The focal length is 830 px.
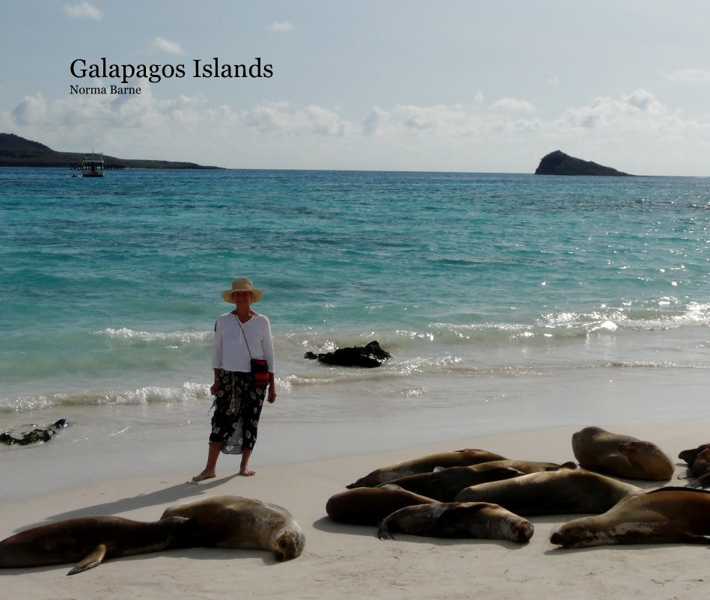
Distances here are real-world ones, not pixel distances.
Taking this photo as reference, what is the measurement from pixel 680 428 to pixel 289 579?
5.00 meters

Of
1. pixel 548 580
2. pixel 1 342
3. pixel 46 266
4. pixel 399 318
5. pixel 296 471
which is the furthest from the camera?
pixel 46 266

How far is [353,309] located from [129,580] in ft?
37.1

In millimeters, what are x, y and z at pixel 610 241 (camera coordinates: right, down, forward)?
(9125, -2094, 29641)

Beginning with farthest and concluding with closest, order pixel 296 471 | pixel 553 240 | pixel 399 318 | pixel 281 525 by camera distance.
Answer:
pixel 553 240
pixel 399 318
pixel 296 471
pixel 281 525

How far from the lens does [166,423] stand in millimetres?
8570

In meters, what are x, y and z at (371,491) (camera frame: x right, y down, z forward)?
(0.11, 1.25, 5.42)

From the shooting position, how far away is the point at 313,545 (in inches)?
192

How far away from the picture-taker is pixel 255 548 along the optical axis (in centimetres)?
487

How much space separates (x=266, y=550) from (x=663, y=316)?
1263 centimetres

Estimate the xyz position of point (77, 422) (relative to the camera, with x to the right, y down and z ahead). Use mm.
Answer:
(-2852, 1257, 8539)

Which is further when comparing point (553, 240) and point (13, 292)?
point (553, 240)

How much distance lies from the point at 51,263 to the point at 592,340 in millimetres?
12785

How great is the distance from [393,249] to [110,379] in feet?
50.0

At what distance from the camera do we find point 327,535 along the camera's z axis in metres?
5.11

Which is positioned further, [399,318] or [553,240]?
[553,240]

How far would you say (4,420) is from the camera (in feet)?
28.3

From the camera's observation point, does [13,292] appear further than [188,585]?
Yes

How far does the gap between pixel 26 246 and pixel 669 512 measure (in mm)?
21193

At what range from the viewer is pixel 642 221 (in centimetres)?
3981

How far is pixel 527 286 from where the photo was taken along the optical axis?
1884 cm

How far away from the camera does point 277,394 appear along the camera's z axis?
9.93 m

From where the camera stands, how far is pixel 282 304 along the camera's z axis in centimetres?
1588
